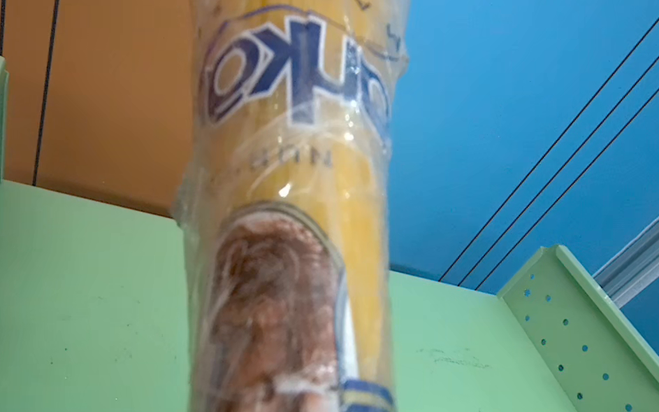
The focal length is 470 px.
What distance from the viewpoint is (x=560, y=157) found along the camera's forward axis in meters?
0.607

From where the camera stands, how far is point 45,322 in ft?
0.788

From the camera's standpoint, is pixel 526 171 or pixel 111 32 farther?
pixel 526 171

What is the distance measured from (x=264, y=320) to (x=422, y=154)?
504 mm

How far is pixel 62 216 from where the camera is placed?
30.3 cm

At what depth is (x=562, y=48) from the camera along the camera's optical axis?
0.520 metres

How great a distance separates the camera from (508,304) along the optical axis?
1.744 ft

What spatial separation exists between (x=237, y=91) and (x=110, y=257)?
247mm

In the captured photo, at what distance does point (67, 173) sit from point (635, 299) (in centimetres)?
79.3

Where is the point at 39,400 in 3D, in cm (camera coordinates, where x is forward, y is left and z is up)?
(20.7, 14.1, -8.7)

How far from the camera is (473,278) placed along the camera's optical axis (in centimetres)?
70.8

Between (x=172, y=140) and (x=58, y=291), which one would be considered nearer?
(x=58, y=291)

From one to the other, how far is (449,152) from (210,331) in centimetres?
51.9

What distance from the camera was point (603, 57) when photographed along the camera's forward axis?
54.1cm

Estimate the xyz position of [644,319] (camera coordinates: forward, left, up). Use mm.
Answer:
(721, -466, -162)

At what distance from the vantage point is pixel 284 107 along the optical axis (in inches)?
3.39

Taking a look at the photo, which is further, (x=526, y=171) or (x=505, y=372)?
(x=526, y=171)
